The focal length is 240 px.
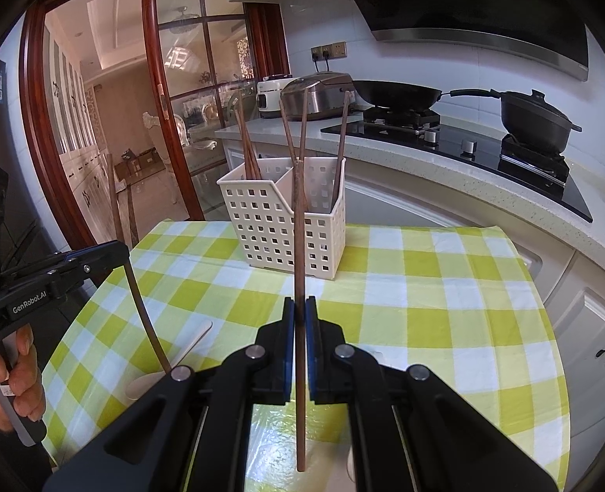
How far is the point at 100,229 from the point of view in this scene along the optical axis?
1.466m

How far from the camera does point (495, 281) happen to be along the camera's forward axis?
10.72 inches

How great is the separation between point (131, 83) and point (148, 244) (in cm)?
543.9

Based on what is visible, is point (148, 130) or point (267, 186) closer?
point (267, 186)

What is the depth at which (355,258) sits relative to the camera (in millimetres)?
358

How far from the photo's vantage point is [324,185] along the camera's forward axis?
1.059ft

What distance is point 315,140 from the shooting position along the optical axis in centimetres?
63.8

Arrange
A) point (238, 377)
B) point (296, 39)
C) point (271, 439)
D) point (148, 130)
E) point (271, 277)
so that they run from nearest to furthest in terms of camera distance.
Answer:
1. point (238, 377)
2. point (271, 439)
3. point (271, 277)
4. point (296, 39)
5. point (148, 130)

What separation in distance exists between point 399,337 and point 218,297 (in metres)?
0.246

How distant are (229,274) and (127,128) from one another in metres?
5.590

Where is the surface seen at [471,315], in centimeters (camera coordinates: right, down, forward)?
(21.6, 8.9, 24.2)

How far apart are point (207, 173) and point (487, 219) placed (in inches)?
58.17

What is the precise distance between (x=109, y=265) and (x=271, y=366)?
0.474ft

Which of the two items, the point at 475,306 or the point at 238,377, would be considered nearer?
the point at 238,377

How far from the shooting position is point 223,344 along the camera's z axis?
26.3 centimetres

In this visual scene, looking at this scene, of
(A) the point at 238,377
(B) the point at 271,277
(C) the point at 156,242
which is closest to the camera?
(A) the point at 238,377

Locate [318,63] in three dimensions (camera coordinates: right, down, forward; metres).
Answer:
(0.096, -1.042, 1.091)

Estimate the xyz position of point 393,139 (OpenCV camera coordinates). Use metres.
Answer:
(0.235, -0.274, 0.548)

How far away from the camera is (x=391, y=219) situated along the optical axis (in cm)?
60.1

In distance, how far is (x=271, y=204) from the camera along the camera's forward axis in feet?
0.913

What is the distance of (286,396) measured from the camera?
0.224 ft

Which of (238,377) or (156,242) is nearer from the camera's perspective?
(238,377)

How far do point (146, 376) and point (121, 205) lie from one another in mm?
3923
